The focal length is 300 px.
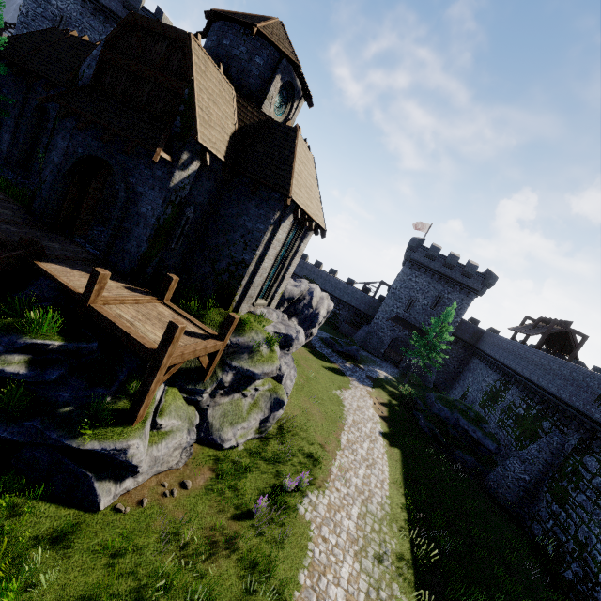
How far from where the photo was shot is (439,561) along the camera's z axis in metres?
12.0

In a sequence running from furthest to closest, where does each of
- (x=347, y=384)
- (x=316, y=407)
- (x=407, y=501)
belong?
(x=347, y=384) → (x=316, y=407) → (x=407, y=501)

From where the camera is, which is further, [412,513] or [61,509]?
[412,513]

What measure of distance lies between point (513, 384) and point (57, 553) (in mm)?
33142

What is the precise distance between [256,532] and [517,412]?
2536cm

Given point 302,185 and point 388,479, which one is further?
point 388,479

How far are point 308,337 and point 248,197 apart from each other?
1127cm

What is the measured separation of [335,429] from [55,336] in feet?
47.0

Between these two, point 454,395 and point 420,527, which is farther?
point 454,395

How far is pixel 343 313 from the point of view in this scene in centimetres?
4825

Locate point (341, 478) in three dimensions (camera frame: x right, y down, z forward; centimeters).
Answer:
(187, 813, 1373)

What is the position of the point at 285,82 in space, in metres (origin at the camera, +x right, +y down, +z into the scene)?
(-0.79, -11.17, 15.37)

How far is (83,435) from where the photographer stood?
7562 millimetres

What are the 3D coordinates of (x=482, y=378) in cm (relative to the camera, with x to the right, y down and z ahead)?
(2120, 915, 3506)

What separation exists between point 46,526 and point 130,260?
8.20 meters

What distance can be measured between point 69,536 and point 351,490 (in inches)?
407

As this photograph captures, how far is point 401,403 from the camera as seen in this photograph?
2816 centimetres

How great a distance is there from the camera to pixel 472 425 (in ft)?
76.1

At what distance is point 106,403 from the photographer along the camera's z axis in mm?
8234

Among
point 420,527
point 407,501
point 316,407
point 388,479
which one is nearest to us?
point 420,527

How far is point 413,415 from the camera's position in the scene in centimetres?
2669

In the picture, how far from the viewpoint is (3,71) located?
51.7ft

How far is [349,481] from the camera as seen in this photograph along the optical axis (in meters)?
13.8
